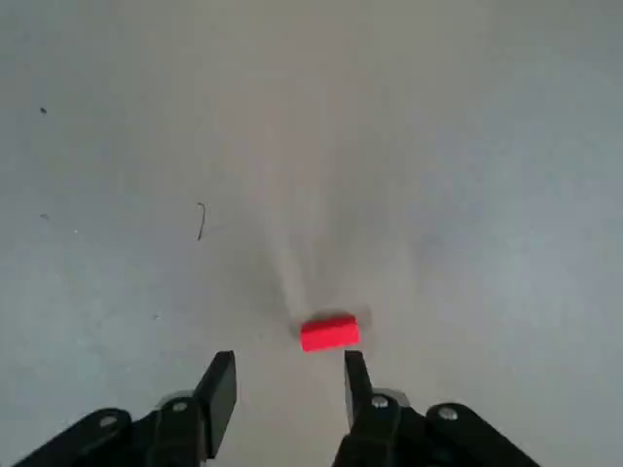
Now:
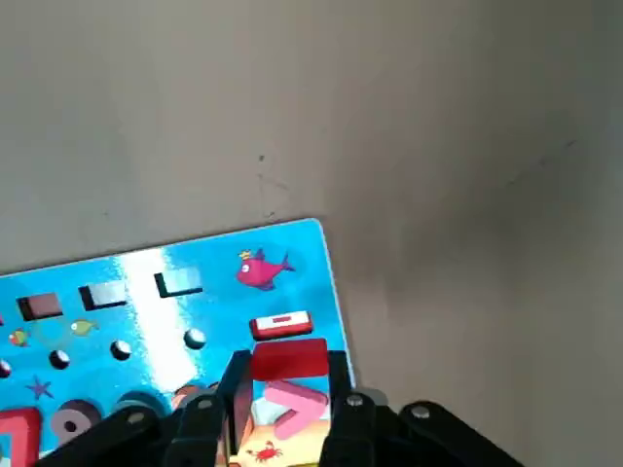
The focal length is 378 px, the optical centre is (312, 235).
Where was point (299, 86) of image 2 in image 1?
out of view
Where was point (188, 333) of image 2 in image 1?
out of view
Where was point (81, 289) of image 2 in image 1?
out of view
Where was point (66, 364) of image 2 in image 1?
out of view
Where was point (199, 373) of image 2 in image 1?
out of view
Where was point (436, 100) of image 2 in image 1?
[16, 267]
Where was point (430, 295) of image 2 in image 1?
[51, 420]
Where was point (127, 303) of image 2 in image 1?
out of view
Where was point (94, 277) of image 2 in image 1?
out of view
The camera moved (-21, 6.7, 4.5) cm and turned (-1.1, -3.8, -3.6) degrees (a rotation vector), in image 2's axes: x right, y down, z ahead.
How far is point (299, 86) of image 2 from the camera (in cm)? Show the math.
Same point in image 1: out of view, so can't triangulate
Depth ≈ 18.0 cm
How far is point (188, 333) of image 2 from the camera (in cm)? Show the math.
Same point in image 1: out of view, so can't triangulate
Depth ≈ 21.0 cm
